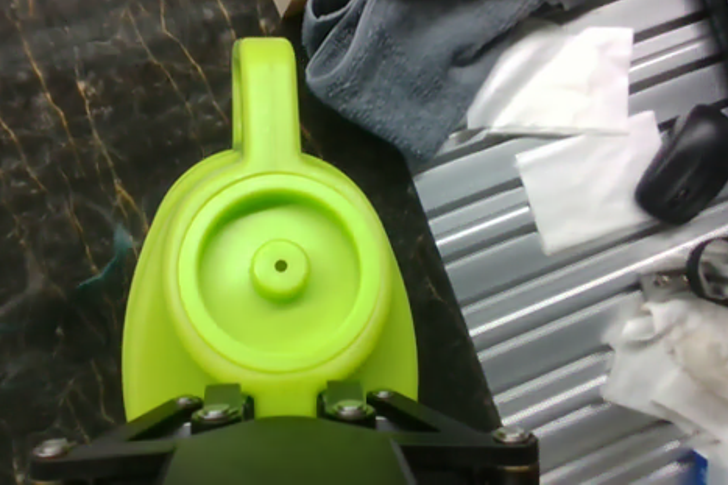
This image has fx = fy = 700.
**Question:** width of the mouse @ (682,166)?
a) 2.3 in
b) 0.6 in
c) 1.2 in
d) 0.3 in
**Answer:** a

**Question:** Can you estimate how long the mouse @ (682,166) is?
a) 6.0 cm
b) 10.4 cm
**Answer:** b

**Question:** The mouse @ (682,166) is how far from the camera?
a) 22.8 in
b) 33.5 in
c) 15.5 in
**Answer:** a

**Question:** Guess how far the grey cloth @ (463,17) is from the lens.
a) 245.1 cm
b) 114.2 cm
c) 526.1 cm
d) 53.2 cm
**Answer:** d

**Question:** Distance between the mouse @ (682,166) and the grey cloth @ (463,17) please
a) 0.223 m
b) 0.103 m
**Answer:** a

